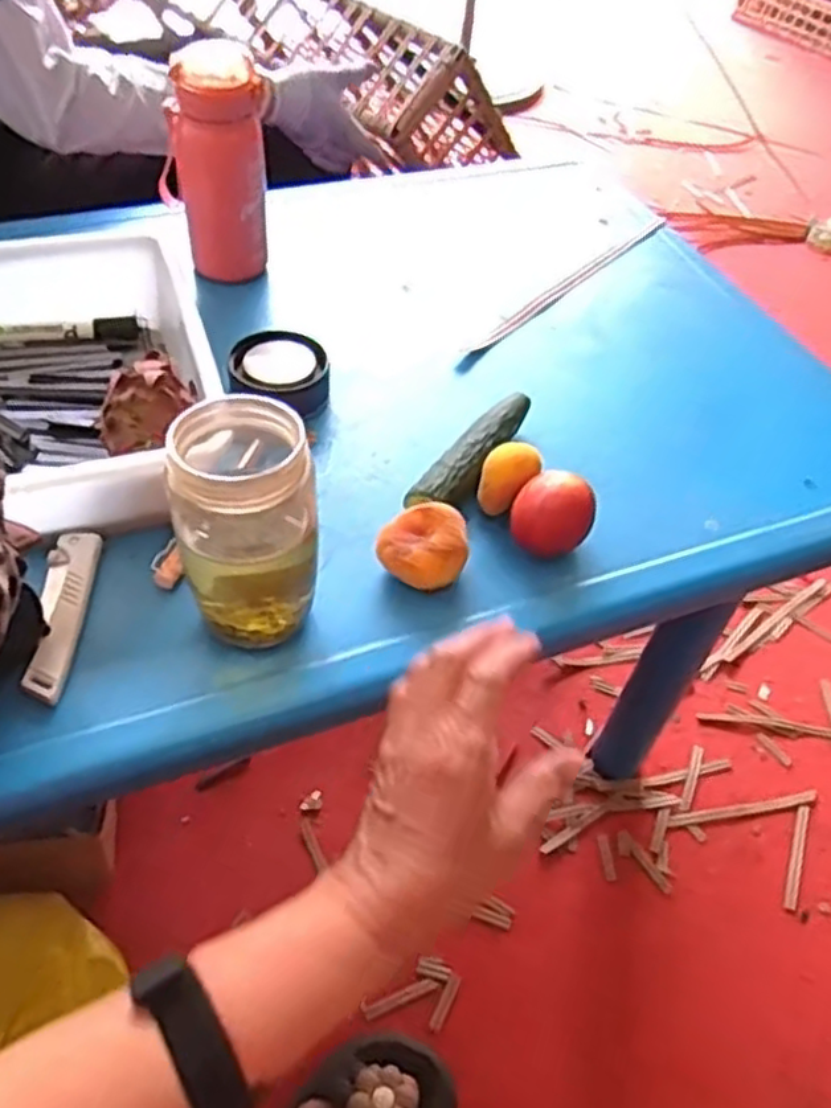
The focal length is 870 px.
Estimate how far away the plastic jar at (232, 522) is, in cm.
47.3
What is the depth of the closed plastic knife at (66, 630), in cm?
50.6
